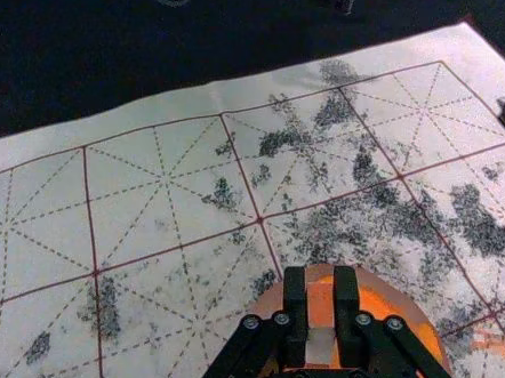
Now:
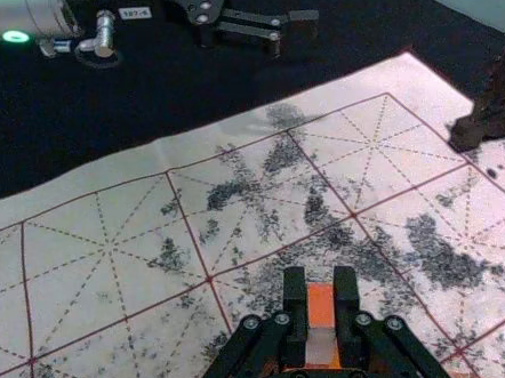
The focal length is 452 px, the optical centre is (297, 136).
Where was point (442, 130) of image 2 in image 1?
[493, 105]
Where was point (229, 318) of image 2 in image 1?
[277, 257]
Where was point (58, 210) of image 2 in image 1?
[118, 139]
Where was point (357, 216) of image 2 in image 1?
[403, 178]
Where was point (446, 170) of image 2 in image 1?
[494, 144]
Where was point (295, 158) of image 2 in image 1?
[346, 115]
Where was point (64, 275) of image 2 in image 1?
[124, 200]
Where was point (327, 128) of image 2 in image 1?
[379, 89]
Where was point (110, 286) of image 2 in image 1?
[166, 215]
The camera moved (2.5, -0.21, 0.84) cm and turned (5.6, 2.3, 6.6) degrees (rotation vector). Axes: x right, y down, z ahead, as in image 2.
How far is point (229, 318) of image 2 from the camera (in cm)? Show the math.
Match in image 1: (277, 257)
Lens distortion: small
Corrected for the turn = (277, 257) rotated by (-5.6, -2.3, -6.6) degrees = (275, 309)
Parallax in x = 275 - 229 = 46 px
Pixels from centre = 275 - 297 = -22 px
Depth = (focal length × move right - pixels from centre × move ahead) / parallax = (452 × 2.5 - (-22) × 0.84) / 46 = (1130 - (-18.48)) / 46 = 1148.48 / 46 = 25.0 cm
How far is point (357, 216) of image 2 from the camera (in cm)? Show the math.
Match in image 1: (403, 178)
Lens distortion: small
Corrected for the turn = (403, 178) rotated by (-5.6, -2.3, -6.6) degrees = (392, 211)
Parallax in x = 392 - 357 = 35 px
Pixels from centre = 392 - 297 = 95 px
Depth = (focal length × move right - pixels from centre × move ahead) / parallax = (452 × 2.5 - 95 × 0.84) / 35 = (1130 - 79.8) / 35 = 1050.2 / 35 = 30.0 cm
